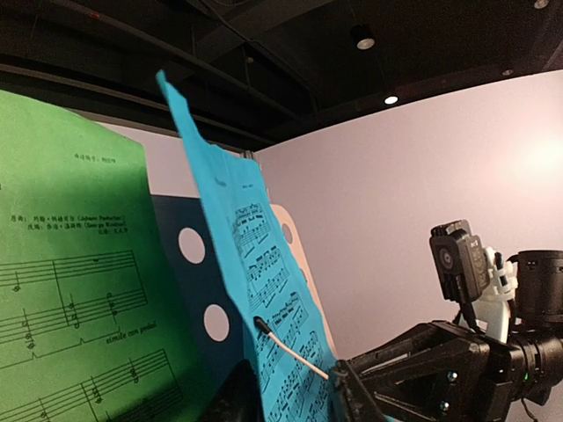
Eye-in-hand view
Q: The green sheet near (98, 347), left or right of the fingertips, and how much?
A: Left by 6.7 cm
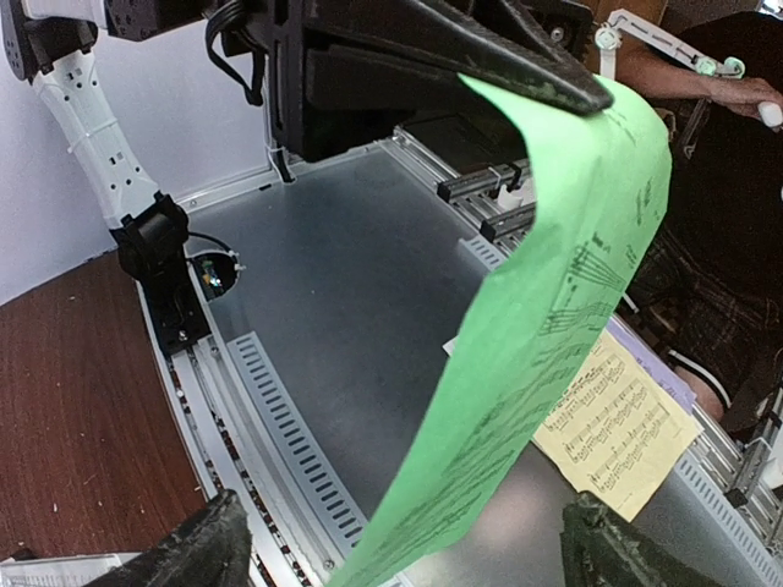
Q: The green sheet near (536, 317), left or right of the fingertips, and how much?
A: Right by 2.5 cm
